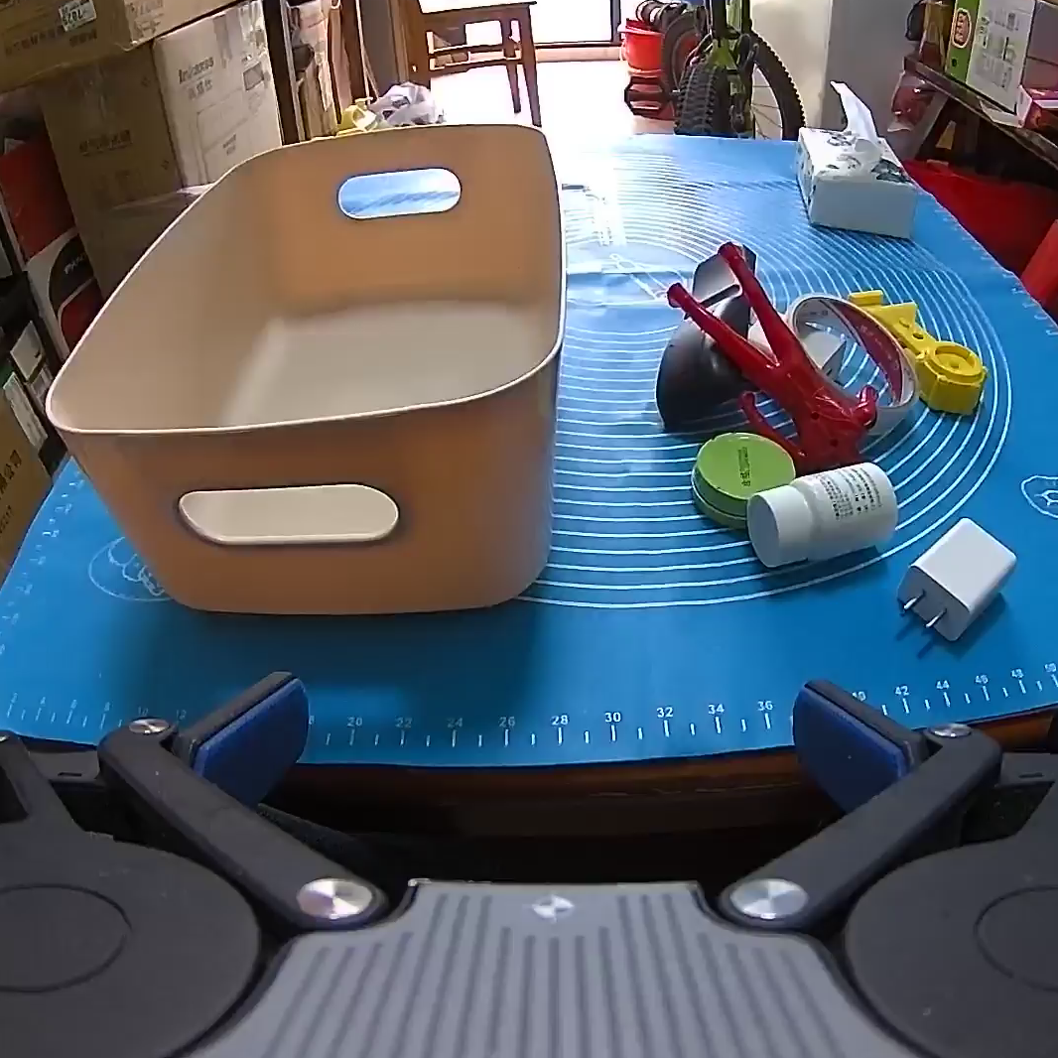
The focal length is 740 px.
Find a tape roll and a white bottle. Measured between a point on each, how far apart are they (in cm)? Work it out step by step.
Tape roll: pixel (857, 327), depth ≈ 40.5 cm
White bottle: pixel (822, 512), depth ≈ 29.4 cm
Gap in the image plane ≈ 12.8 cm
Depth gap = 40.5 - 29.4 = 11.1 cm
Straight-line distance = √(gap in the image plane² + depth gap²) = √(12.8² + 11.1²) = 16.9 cm
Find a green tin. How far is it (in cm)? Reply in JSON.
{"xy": [738, 474], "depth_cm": 33.1}
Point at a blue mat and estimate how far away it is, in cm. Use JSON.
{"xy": [653, 652], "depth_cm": 28.8}
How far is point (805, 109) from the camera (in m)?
1.566
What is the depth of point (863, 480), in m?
0.300
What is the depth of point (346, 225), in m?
0.450
